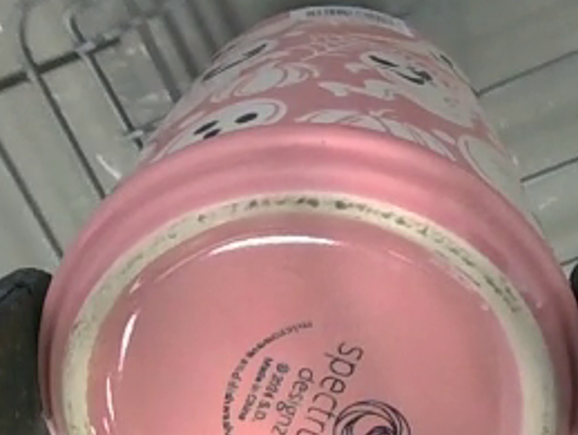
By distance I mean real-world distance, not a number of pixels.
Input: Please estimate how far the point at x=181, y=143 lies from the point at x=39, y=213. Answer in a sentence.
Output: The direct distance between the point at x=181, y=143 and the point at x=39, y=213 works out to 189 millimetres.
Input: Give me the depth of the point at x=427, y=313. Answer in a sentence.
Output: The camera's distance to the point at x=427, y=313 comes out to 125 millimetres.
Input: Not the pixel distance, the real one: how far is the point at x=166, y=342 from the pink cup located at x=338, y=121? Answer in a sentence.
Output: The distance from the point at x=166, y=342 to the pink cup located at x=338, y=121 is 41 millimetres.
Input: Please report the distance between the lens and the pink cup located at x=338, y=121. Answer in a sentence.
Output: The camera sees the pink cup located at x=338, y=121 at a depth of 125 millimetres.
Input: how far is it the point at x=72, y=313 to the point at x=434, y=201
Answer in a sentence.
Output: The Euclidean distance from the point at x=72, y=313 to the point at x=434, y=201 measures 55 millimetres.
Input: From the point at x=427, y=313, how far is the point at x=59, y=166? Answer in a sentence.
Output: The vector from the point at x=427, y=313 to the point at x=59, y=166 has a length of 200 millimetres.
Input: the depth at the point at x=72, y=313? Answer in a sentence.
Output: The picture puts the point at x=72, y=313 at a depth of 130 millimetres.
